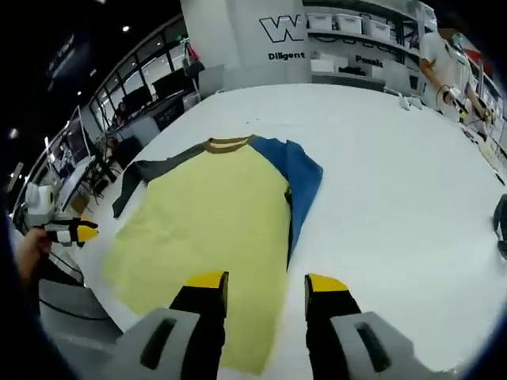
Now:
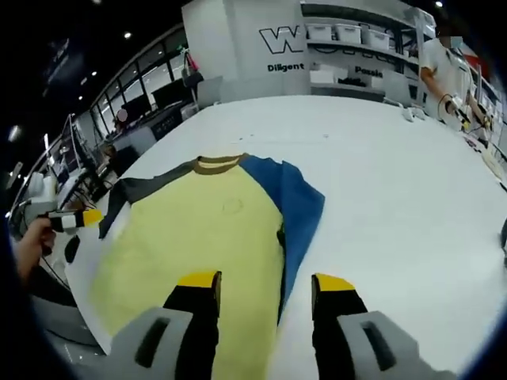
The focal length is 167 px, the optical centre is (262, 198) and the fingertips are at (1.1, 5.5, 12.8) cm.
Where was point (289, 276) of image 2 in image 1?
[295, 237]
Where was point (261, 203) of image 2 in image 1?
[269, 175]
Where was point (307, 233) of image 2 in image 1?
[309, 198]
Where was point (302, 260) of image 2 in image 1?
[304, 221]
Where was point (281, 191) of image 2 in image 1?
[287, 164]
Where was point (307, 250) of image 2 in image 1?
[309, 213]
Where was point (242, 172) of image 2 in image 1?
[251, 151]
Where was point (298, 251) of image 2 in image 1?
[301, 212]
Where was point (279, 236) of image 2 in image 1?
[286, 198]
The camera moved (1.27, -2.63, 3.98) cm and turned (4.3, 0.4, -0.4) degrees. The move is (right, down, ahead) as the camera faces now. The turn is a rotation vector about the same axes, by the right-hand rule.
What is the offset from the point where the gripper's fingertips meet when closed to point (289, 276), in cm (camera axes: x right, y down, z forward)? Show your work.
Same point in image 1: (295, 237)
Lens distortion: too large to triangulate
Estimated depth ~ 15.6 cm
Right of the camera ~ 2.7 cm
Down from the camera ~ 8.0 cm
Offset = (right, down, depth) - fingertips = (2.7, 8.0, 15.6) - (1.1, 5.5, 12.8) = (1.6, 2.5, 2.8) cm
Would the fingertips close on that exact spot? no
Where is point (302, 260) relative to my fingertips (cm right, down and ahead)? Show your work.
Same point in image 1: (304, 221)
Lens distortion: too large to triangulate
Estimated depth ~ 18.1 cm
Right of the camera ~ 4.6 cm
Down from the camera ~ 7.2 cm
Offset = (right, down, depth) - fingertips = (4.6, 7.2, 18.1) - (1.1, 5.5, 12.8) = (3.5, 1.7, 5.3) cm
Would the fingertips close on that exact spot? no
